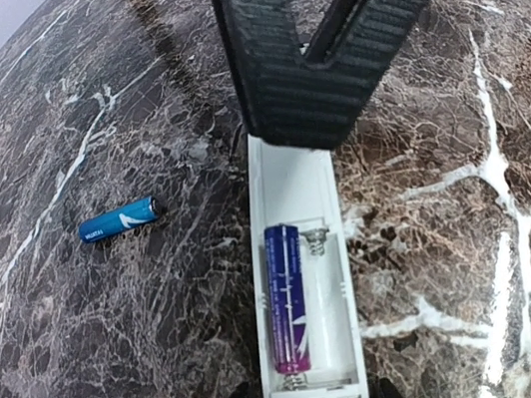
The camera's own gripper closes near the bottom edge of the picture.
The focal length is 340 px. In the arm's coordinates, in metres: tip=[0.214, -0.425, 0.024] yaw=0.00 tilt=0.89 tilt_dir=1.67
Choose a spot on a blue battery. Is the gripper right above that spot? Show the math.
Blue battery: pixel (143, 211)
Spot straight below the gripper: (315, 395)
Error right in the picture ≈ -0.073 m
Error up in the picture ≈ 0.069 m
Picture right, in the arm's axes = (cos(yaw), sin(yaw)) = (cos(0.00), sin(0.00)) = (1.000, 0.000)
Picture up, in the arm's axes = (-sin(yaw), cos(yaw)) = (0.000, 1.000)
Move = error right * picture right + error up * picture up = -0.073 * (1.000, 0.000) + 0.069 * (0.000, 1.000) = (-0.073, 0.069) m
Goal = tip + move = (0.214, -0.425) + (-0.073, 0.069) = (0.141, -0.356) m
Length of the move = sqrt((-0.073)^2 + 0.069^2) = 0.100 m
Lined up (within 0.02 m)? 0.100 >= 0.02, so no
